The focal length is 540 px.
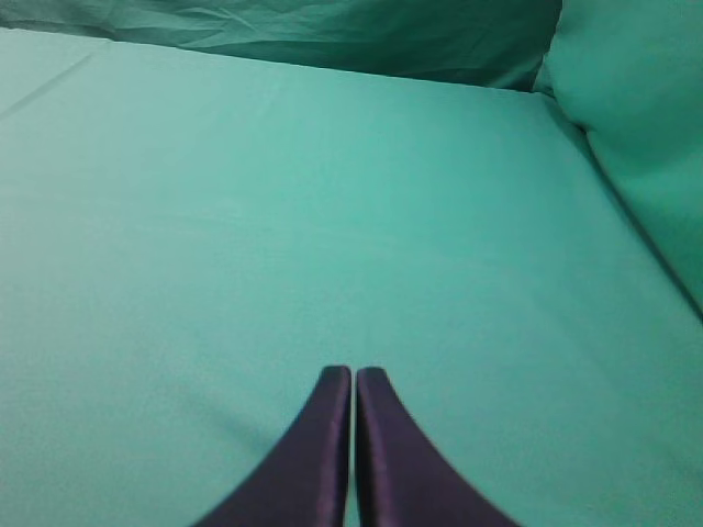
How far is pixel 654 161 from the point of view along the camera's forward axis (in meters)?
0.421

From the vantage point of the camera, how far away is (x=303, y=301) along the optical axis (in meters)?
0.339

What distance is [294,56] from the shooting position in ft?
2.302

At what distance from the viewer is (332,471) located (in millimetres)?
76

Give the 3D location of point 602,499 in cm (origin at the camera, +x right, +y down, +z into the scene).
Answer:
(11.6, 12.0, 25.4)

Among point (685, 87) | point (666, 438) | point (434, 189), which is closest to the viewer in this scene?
point (666, 438)

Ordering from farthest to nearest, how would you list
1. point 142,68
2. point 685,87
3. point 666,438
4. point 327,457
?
point 142,68 > point 685,87 > point 666,438 > point 327,457

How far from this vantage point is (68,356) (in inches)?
11.44

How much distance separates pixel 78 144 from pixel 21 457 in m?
0.299

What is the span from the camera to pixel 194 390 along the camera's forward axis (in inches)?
11.05

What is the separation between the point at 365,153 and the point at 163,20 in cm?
38.2

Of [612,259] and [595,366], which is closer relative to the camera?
[595,366]

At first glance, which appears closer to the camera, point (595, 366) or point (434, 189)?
point (595, 366)

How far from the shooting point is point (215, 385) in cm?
28.4

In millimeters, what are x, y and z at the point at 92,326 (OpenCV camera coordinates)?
(-148, 47, 309)

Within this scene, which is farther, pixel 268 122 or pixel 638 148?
pixel 268 122

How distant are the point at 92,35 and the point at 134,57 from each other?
0.457 ft

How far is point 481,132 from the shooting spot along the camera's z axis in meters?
0.560

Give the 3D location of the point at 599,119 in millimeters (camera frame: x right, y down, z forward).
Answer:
(232, -118, 514)

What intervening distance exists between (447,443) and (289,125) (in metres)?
0.359

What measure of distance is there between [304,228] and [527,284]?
164 mm

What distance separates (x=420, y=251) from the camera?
15.40 inches

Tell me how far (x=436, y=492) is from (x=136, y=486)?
212 mm
